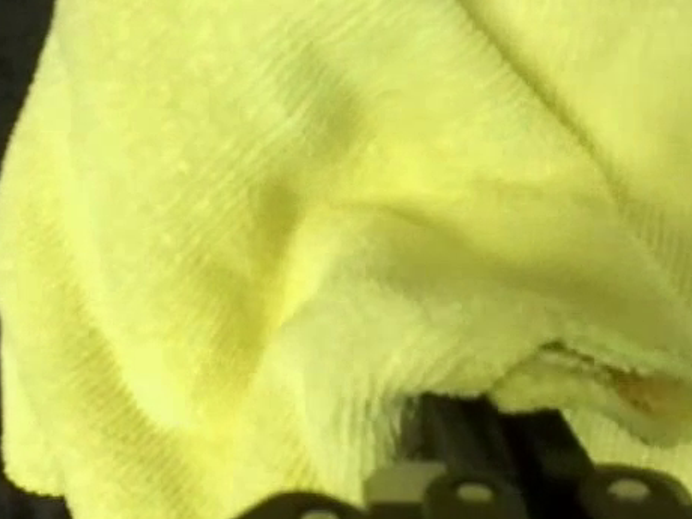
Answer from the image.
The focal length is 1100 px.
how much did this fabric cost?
can't tell from the photo
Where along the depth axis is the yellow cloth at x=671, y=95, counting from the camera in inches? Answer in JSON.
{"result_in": 6.9}
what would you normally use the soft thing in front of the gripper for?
wiping or drying things
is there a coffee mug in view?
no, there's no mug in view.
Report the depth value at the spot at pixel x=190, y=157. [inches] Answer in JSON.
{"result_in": 7.1}
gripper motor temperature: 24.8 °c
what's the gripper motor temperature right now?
24.8 °c
